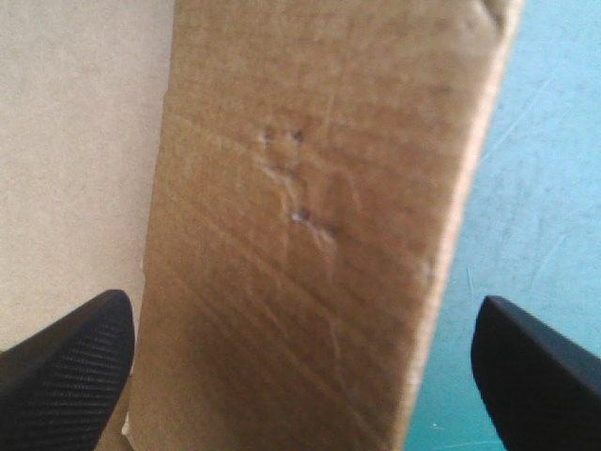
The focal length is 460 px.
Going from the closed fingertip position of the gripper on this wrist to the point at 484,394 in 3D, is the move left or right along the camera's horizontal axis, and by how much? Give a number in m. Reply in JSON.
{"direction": "right", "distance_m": 0.044}

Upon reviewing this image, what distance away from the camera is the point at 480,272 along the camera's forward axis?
0.17 metres

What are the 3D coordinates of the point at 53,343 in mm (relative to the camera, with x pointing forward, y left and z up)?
(89, 47, -27)

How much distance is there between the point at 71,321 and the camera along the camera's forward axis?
0.10 meters

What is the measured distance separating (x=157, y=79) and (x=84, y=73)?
2.6 centimetres

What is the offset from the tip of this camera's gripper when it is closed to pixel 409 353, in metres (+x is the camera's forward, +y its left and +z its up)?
(-0.053, -0.015, 0.010)

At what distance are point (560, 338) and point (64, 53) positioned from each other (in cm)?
17.6

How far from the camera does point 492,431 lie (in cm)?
18.7

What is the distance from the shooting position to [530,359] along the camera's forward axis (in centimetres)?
9.6

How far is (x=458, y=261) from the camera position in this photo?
0.17m

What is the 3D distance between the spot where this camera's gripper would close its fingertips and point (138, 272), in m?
0.09

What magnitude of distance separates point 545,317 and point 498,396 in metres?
0.08

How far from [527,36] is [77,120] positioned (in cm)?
16.2

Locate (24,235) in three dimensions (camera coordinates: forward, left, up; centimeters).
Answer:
(18.3, 10.7, -1.2)

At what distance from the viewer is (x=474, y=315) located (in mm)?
178

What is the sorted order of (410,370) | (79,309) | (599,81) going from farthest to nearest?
(599,81) → (79,309) → (410,370)

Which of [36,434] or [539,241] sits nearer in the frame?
[36,434]

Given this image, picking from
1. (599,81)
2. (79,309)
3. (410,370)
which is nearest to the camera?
(410,370)

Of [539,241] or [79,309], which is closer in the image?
[79,309]

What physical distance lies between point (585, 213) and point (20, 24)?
214 mm

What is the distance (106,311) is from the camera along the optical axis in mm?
105

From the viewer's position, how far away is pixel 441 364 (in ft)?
0.60

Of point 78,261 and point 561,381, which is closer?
point 561,381

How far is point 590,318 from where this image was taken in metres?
0.17

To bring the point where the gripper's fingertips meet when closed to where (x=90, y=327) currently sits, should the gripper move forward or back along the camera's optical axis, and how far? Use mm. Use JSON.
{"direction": "back", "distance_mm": 24}

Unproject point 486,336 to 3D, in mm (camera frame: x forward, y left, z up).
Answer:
(114, -46, -32)
